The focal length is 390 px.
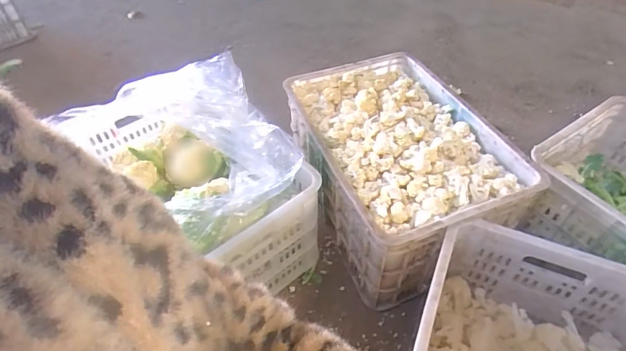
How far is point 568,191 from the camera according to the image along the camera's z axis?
0.717 metres

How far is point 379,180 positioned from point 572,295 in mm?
376

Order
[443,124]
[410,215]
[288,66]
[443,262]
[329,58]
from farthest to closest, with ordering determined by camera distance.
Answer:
[329,58], [288,66], [443,124], [410,215], [443,262]

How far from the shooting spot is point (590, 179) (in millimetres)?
869

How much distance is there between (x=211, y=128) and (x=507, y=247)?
21.59 inches

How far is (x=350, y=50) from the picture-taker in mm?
1548

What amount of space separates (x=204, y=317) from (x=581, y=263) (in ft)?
1.990

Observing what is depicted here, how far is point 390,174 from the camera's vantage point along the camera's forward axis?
758 millimetres

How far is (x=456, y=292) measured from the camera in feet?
2.449

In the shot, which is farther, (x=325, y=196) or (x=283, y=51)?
(x=283, y=51)

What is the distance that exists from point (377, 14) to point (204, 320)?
4.842 ft

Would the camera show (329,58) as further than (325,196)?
Yes

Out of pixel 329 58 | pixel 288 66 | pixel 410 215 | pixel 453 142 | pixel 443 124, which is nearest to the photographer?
pixel 410 215

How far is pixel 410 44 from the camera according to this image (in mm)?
1487

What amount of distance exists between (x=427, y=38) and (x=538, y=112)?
19.73 inches

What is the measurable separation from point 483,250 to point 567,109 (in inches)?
29.92

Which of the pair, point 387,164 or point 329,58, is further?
point 329,58

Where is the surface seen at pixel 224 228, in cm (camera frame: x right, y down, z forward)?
(-14.5, 8.7, 64.2)

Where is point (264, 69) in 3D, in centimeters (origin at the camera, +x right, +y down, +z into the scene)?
(-17.4, -38.4, 141.4)

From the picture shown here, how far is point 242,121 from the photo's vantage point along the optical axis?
685mm

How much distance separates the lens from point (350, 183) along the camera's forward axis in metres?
0.741

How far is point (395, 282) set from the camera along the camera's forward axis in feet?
2.466

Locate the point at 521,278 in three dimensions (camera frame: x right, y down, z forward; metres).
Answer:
(0.362, 0.180, 0.682)
